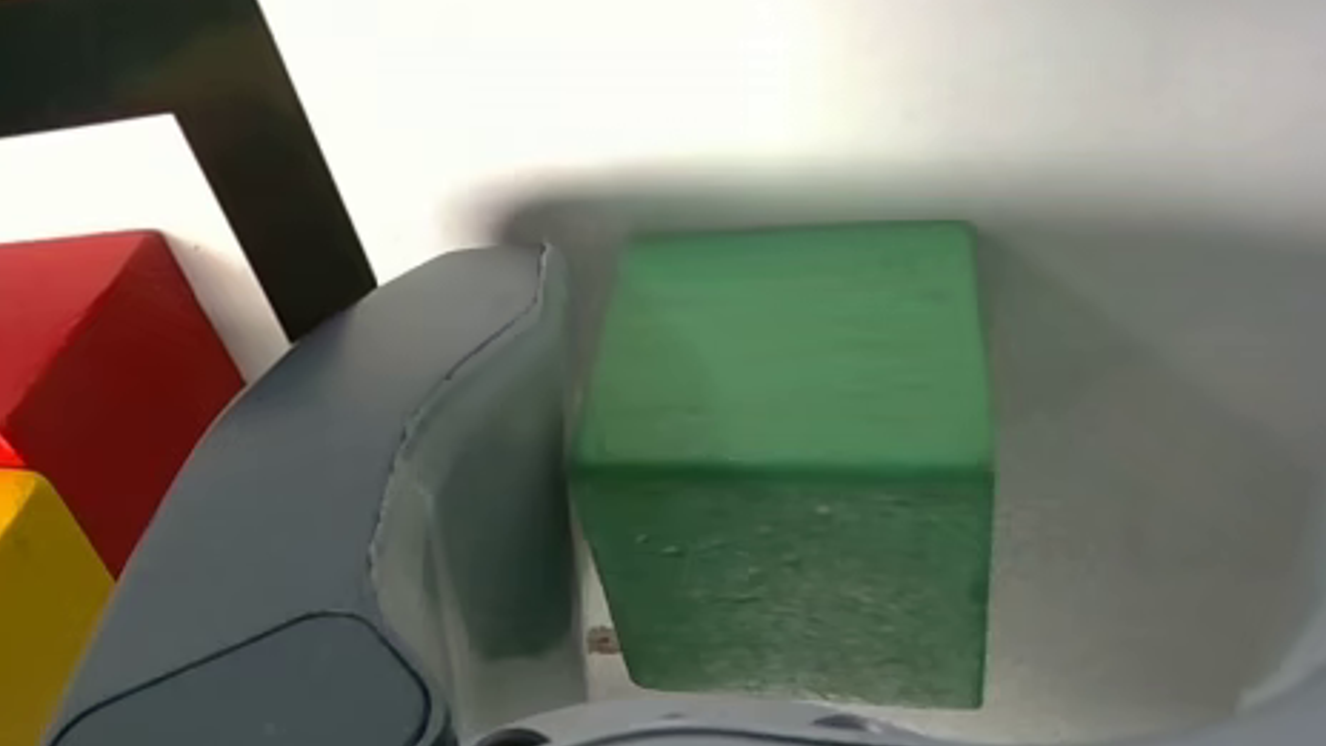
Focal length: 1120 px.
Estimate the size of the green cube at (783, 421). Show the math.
Physical size ≈ 5.2 cm
Endpoints: (783, 230), (783, 693)
Apparent size = 693 − 230 = 463 px
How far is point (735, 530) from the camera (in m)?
0.110
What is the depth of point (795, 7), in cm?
11.4
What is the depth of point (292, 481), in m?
0.087
